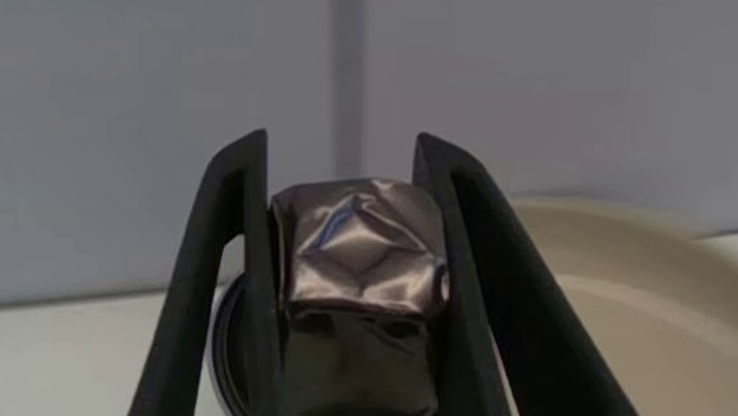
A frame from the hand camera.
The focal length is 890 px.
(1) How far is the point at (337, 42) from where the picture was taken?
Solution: 29.4 centimeters.
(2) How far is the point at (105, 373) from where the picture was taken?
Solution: 34.1 centimeters.
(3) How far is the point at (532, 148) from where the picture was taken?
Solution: 34.6 centimeters.
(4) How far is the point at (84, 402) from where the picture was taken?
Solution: 33.2 centimeters.
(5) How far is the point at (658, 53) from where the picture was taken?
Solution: 32.2 centimeters.
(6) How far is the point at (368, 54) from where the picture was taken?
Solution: 30.0 centimeters.
